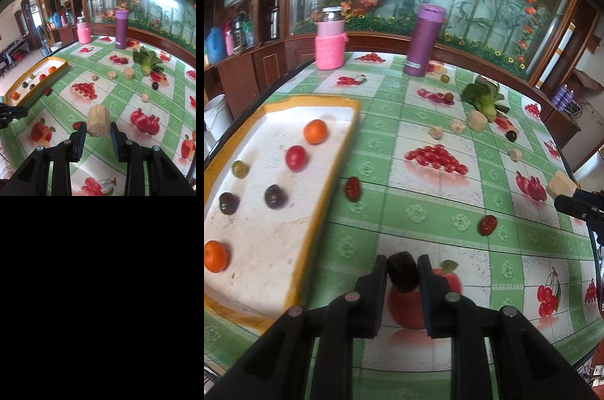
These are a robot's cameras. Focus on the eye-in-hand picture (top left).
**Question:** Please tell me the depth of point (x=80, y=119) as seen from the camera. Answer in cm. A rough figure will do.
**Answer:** ~23 centimetres

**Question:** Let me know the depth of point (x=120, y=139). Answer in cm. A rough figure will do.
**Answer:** ~8 centimetres

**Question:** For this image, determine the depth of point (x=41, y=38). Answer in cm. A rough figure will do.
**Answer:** ~304 centimetres

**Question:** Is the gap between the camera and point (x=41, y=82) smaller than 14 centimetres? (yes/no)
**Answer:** no

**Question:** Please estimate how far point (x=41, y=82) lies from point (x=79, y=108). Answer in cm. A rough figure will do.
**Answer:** ~16 centimetres

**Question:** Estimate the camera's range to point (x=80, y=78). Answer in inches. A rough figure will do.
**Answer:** ~12 inches

